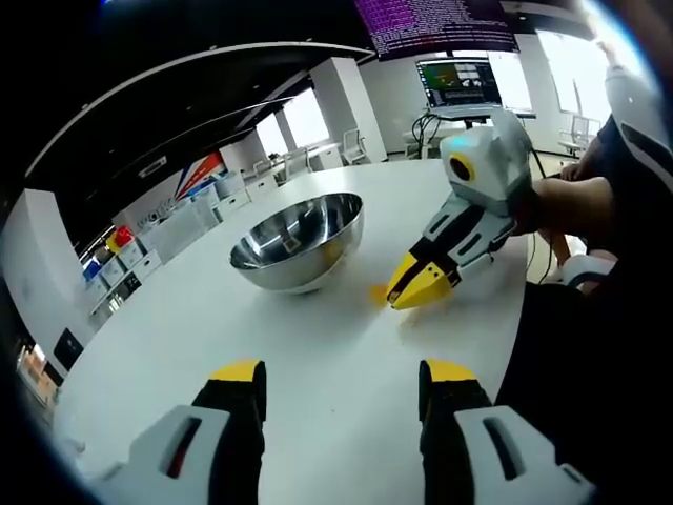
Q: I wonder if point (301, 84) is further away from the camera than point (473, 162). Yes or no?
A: yes
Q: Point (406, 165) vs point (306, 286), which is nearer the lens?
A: Point (306, 286) is the nearer one.
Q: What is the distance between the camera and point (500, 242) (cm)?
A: About 15.5 cm from the camera.
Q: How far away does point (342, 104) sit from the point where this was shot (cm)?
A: Looks like 362.8 cm.
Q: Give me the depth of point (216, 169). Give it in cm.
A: Close to 596.3 cm.
